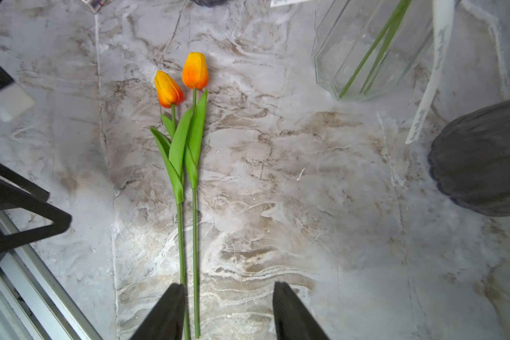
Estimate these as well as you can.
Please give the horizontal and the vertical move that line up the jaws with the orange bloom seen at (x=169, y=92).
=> 8.1 cm to the left, 6.4 cm up
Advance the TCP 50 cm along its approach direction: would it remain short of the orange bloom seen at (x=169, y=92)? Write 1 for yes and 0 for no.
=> 0
